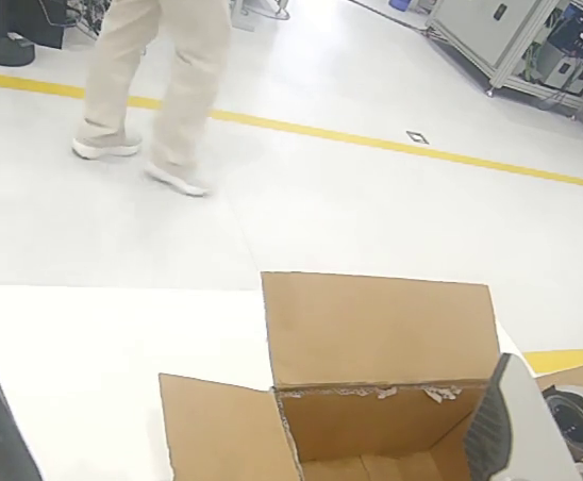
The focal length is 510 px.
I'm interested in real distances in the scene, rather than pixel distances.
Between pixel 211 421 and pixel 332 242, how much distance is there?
5.722 ft

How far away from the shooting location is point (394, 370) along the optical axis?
0.520 meters

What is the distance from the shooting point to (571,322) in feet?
7.772

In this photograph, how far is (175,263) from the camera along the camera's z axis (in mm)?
1675

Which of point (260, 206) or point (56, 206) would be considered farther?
point (260, 206)

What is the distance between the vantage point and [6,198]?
1.603m

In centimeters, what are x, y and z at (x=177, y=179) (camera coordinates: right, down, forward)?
(-43.5, -23.0, 197.2)

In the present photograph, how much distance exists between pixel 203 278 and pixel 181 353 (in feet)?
3.400

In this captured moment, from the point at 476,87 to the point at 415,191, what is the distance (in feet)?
7.223

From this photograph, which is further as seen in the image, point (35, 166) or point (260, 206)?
point (260, 206)

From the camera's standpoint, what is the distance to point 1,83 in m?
2.063

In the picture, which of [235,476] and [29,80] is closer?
[235,476]

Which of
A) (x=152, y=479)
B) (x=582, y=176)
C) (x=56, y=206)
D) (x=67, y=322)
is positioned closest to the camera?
(x=152, y=479)

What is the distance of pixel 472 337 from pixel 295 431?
23.9 cm

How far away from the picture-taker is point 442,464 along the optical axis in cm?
63.5

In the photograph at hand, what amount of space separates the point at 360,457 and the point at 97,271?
1.156 m

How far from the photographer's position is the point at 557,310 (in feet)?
7.908

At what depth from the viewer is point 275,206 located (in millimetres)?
2133

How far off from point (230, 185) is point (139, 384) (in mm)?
1578

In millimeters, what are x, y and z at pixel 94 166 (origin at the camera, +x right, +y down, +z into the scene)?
(-727, -273, 1894)

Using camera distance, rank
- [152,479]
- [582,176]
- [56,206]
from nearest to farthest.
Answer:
1. [152,479]
2. [56,206]
3. [582,176]

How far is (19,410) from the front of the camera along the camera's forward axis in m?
0.511

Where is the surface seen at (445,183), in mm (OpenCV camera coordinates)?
(839, -304, 2936)
